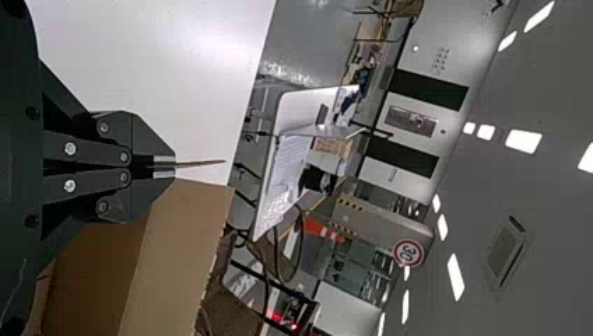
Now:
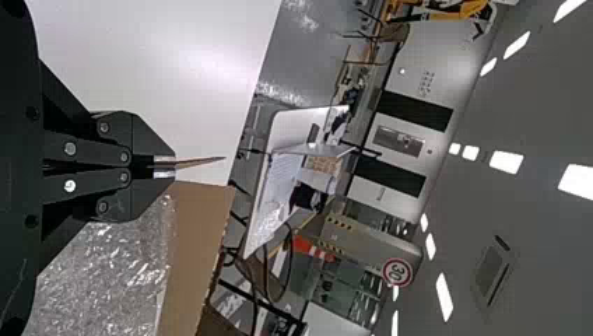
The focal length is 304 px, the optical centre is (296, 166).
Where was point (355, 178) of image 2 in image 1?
[367, 159]
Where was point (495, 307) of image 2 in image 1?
[508, 287]
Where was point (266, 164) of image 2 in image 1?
[273, 147]
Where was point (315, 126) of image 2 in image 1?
[324, 107]
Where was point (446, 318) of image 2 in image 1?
[457, 297]
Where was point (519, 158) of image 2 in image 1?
[537, 137]
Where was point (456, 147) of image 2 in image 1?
[471, 126]
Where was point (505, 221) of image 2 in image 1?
[520, 202]
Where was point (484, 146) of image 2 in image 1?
[500, 125]
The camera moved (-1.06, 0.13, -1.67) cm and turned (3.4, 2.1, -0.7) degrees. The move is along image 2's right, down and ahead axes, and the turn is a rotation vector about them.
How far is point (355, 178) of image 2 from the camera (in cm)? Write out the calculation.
Same point in image 1: (367, 159)
Lens distortion: small
Without the rotation = (367, 159) rotated by (-3.4, -2.1, 0.7) degrees = (355, 178)
Disparity in x = 355 - 355 = 0 px, too small to triangulate
Estimated depth ≈ 1032.6 cm
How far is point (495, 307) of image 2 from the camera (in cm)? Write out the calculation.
Same point in image 1: (508, 287)
Lens distortion: small
Without the rotation = (508, 287) rotated by (-3.4, -2.1, 0.7) degrees = (495, 308)
Disparity in y = 308 - 307 = 1 px, too small to triangulate
Estimated depth ≈ 331.0 cm
